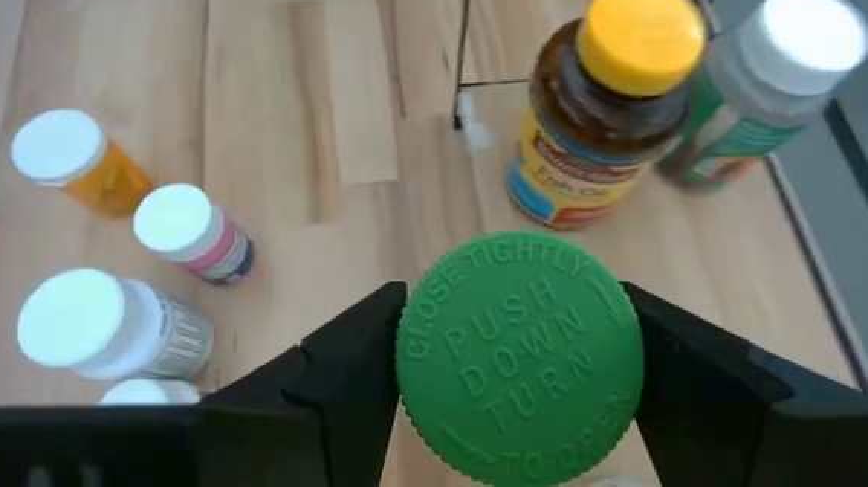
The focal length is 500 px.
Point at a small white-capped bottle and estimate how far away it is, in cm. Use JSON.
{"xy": [139, 390], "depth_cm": 23.0}
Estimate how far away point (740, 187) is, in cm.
32.2
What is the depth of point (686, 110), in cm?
21.8
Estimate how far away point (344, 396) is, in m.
0.07
